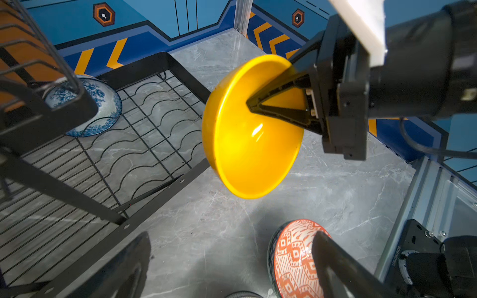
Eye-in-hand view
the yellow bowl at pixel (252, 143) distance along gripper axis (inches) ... 4
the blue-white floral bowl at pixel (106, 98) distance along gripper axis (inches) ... 12
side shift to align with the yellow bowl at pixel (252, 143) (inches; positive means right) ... +1
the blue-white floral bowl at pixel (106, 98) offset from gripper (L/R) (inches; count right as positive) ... -10
